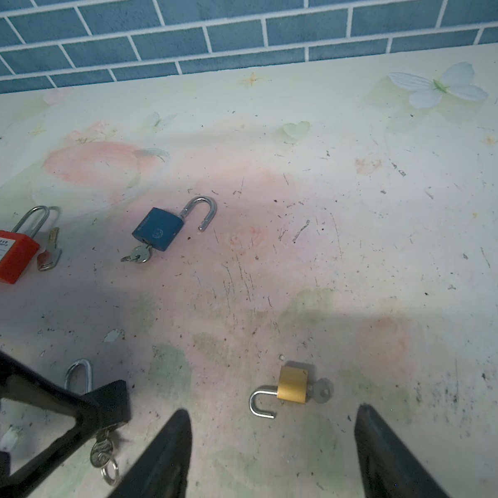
To check whether a tray fits between them, you run a ruler from the shackle near (37, 208) toward the small key near (142, 253). Which way in the picture does it point, right or left?
Right
If the shackle near (37, 208) and the small key near (142, 253) were packed into a tray keeping their left-to-right order from the photo, which end would the small key near (142, 253) go in, left or right?
Right
